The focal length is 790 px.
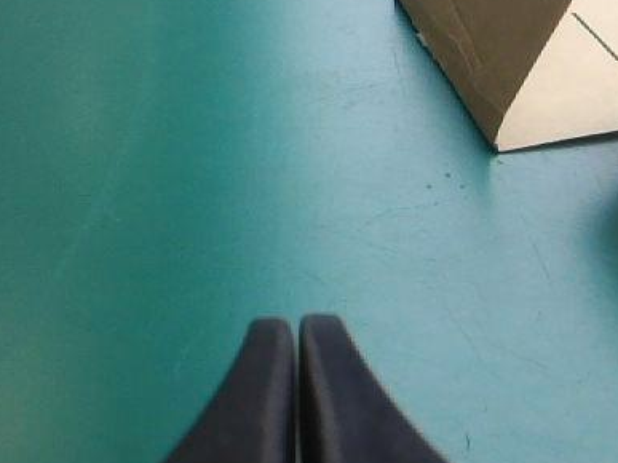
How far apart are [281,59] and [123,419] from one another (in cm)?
25.6

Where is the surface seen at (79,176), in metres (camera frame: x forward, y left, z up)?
(0.409, 0.120, 0.029)

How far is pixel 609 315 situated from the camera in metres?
0.348

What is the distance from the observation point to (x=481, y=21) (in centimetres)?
43.7

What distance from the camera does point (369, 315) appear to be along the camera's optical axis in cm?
34.8

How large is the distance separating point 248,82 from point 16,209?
156mm

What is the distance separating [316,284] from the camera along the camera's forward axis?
0.359 m

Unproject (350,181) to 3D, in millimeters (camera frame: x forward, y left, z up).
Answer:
(407, -21, 26)

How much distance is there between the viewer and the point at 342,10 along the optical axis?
1.733 ft

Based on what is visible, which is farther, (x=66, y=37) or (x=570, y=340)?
(x=66, y=37)

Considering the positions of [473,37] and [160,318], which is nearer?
[160,318]

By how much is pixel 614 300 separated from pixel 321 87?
8.04 inches

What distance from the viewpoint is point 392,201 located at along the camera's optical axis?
1.303 ft

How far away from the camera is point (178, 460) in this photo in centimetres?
8.1

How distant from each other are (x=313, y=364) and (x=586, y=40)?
0.460 m

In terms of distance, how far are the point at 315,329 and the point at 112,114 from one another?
14.24 inches

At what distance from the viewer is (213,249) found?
37.4 centimetres

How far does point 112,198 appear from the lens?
39.8 centimetres

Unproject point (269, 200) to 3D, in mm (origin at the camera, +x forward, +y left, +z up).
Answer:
(398, 20, 16)

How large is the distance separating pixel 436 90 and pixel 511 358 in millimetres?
190
